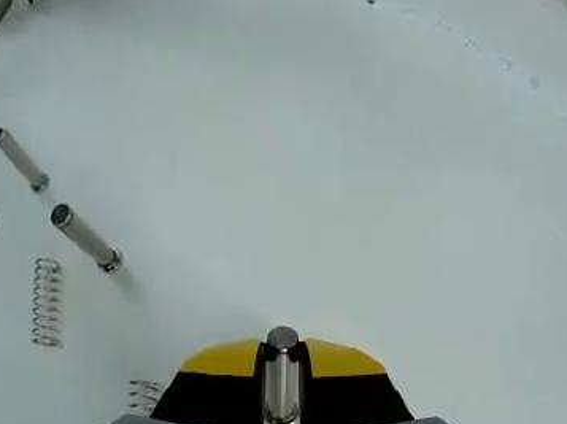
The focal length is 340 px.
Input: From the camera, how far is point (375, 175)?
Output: Close to 21.5 centimetres.
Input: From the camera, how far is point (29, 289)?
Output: Close to 16.5 centimetres.
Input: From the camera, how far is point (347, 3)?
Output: Close to 34.0 centimetres.
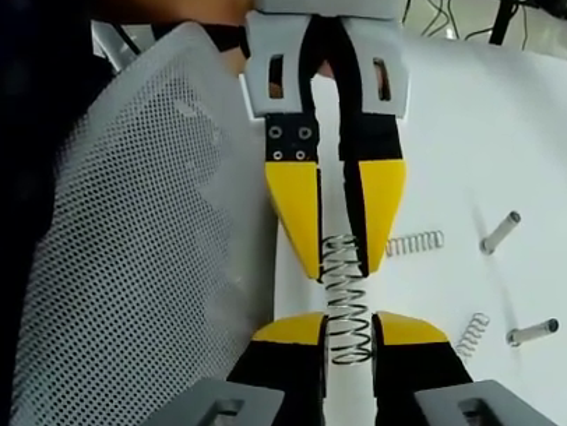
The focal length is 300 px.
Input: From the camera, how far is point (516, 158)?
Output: Close to 27.3 centimetres.
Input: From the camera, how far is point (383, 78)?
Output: Close to 12.6 centimetres.
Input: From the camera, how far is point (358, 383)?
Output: Close to 19.4 centimetres.
